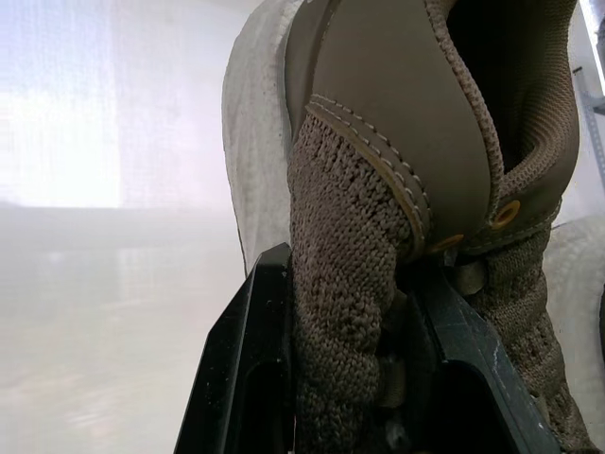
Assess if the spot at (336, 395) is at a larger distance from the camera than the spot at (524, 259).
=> No
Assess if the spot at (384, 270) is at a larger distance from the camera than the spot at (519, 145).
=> No
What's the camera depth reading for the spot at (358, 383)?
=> 2.4 inches
